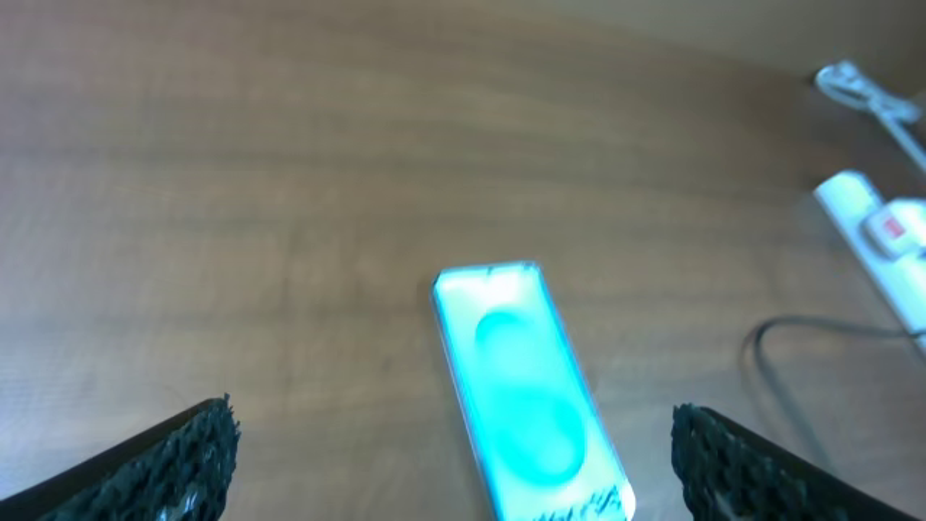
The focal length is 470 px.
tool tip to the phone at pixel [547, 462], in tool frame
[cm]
Right: 4.1 cm, then down: 11.4 cm, then forward: 8.9 cm
